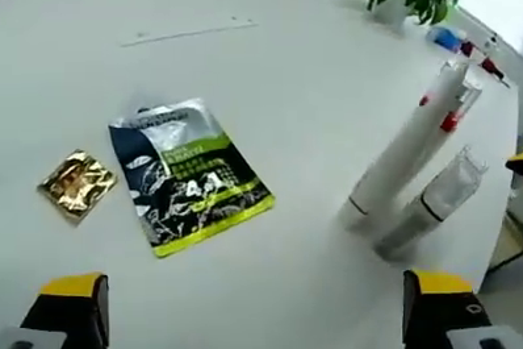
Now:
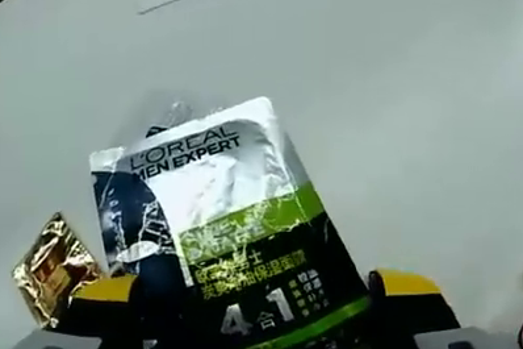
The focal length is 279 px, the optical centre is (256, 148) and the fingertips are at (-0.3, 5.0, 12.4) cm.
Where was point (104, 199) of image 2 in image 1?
[116, 139]
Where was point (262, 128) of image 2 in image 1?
[199, 112]
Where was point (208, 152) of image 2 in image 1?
[172, 119]
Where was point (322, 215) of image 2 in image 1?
[231, 144]
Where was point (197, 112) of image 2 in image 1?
[165, 103]
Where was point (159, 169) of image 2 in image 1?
[148, 126]
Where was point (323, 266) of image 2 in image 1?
[232, 165]
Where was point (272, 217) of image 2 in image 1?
[207, 145]
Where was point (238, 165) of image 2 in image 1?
[188, 125]
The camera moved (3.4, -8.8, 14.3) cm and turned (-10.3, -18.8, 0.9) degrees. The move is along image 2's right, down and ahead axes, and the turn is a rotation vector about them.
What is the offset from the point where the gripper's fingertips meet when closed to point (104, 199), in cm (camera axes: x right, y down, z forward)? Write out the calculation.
In image 1: (116, 139)
Lens distortion: large, but it mostly cancels out here
Corrected for the turn = (116, 139) rotated by (10.3, 18.8, -0.9) degrees = (216, 92)
Shift in x = 216 − 104 = 112 px
Pixels from centre = 216 − 256 = -40 px
Depth = (focal length × move right − pixels from centre × move ahead) / shift = (279 × 3.4 − (-40) × 14.3) / 112 = (948.6 − (-572)) / 112 = 1520.6 / 112 = 13.6 cm
Right of the camera ≈ -8.4 cm
Down from the camera ≈ 2.8 cm
Offset = (right, down, depth) − fingertips = (-8.4, 2.8, 13.6) − (-0.3, 5.0, 12.4) = (-8.1, -2.2, 1.2) cm
Between the fingers? no
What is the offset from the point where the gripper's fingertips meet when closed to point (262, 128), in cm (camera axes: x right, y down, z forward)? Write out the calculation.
In image 1: (199, 112)
Lens distortion: small
Corrected for the turn = (199, 112) rotated by (10.3, 18.8, -0.9) degrees = (290, 60)
Shift in y = 60 − 128 = -68 px
Pixels from centre = 60 − 148 = -88 px
Depth = (focal length × move down − pixels from centre × move ahead) / shift = (279 × (-8.8) − (-88) × 14.3) / (-68) = (-2455.2 − (-1258.4)) / (-68) = -1196.8 / (-68) = 17.6 cm
Right of the camera = (x − centre x) × depth / focal length = (262 − 256) × 17.6 / 279 = 0.4 cm
Down from the camera = (y − centre y) × depth / focal length = (128 − 148) × 17.6 / 279 = -1.3 cm
Offset = (right, down, depth) − fingertips = (0.4, -1.3, 17.6) − (-0.3, 5.0, 12.4) = (0.7, -6.3, 5.2) cm
Between the fingers? no
